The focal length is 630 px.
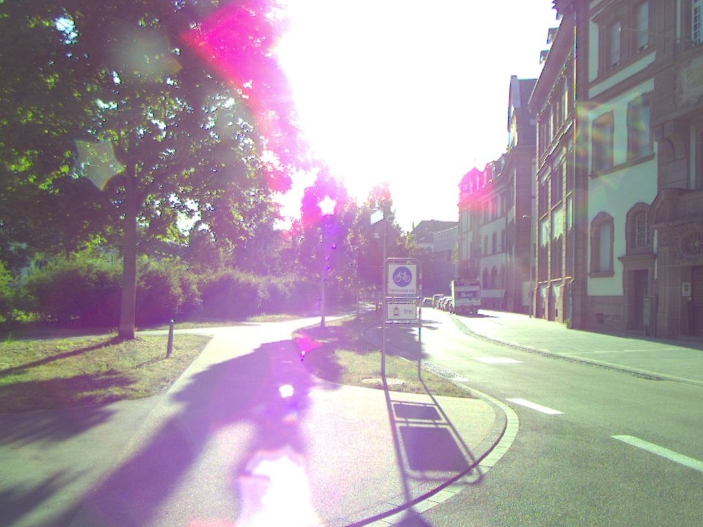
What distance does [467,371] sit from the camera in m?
12.7

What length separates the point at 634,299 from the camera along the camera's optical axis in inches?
1028

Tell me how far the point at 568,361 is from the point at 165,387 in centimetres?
966

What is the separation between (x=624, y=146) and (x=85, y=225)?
69.5 feet

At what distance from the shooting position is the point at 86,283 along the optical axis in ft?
72.2

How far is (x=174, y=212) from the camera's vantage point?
18902mm

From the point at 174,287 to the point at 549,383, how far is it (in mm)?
19311

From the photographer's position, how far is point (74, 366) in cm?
998

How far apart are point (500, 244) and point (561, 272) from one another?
131 feet

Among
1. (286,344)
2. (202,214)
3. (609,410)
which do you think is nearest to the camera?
(609,410)

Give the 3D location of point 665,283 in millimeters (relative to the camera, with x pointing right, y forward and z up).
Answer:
(11055, 22720, -699)

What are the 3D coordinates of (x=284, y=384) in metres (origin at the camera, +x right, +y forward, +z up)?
(-0.98, 9.04, -1.70)

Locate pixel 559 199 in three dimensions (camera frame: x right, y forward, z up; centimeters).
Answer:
(1187, 3673, 347)

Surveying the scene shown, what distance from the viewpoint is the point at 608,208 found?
27.5m

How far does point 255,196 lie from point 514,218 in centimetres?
4669

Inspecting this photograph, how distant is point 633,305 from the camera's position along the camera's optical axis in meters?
26.1

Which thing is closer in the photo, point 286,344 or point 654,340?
point 286,344

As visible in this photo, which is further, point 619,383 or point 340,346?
point 340,346

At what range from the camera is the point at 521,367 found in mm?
13310

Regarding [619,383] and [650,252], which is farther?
[650,252]

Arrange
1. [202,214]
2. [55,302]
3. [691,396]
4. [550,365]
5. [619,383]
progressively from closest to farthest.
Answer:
[691,396], [619,383], [550,365], [202,214], [55,302]

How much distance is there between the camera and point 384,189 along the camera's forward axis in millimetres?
47331

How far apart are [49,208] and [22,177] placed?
2.88 ft
